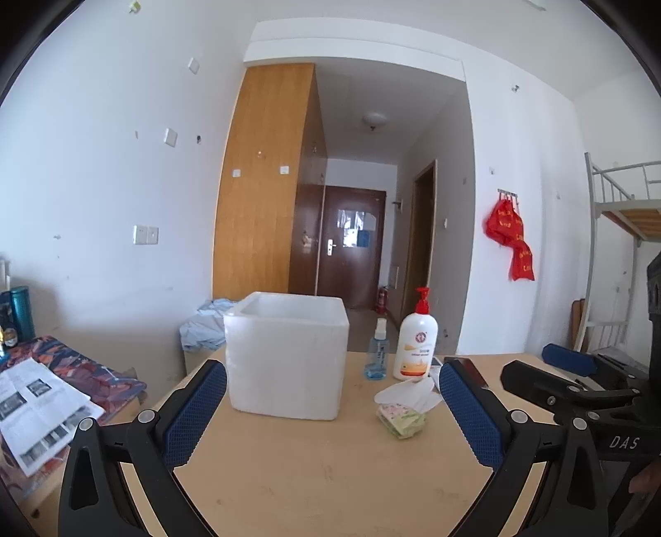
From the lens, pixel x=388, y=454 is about twenty-nine centimetres away.
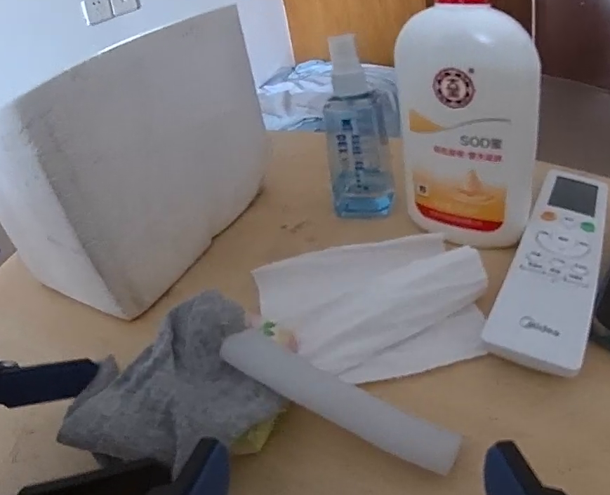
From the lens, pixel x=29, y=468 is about nineteen centimetres away.
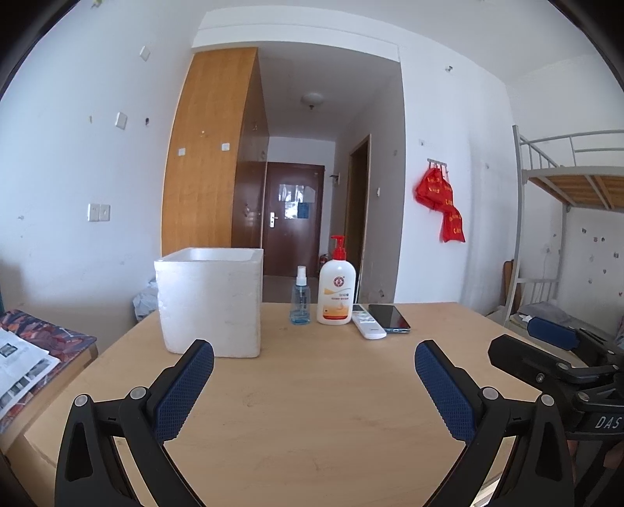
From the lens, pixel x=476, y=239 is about one hundred eighty-five centimetres away.
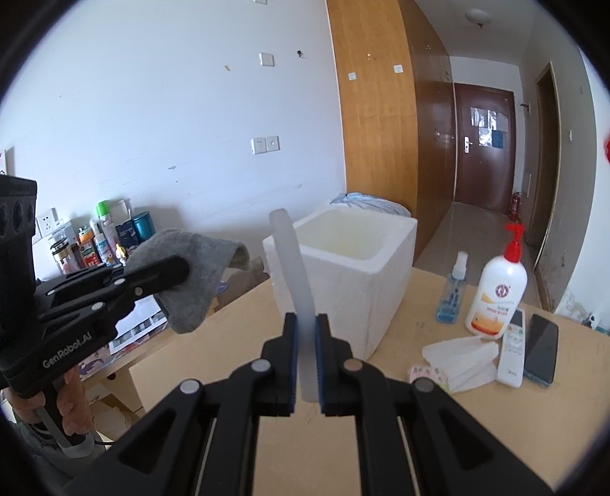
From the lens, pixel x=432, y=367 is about twenty-six centimetres away.
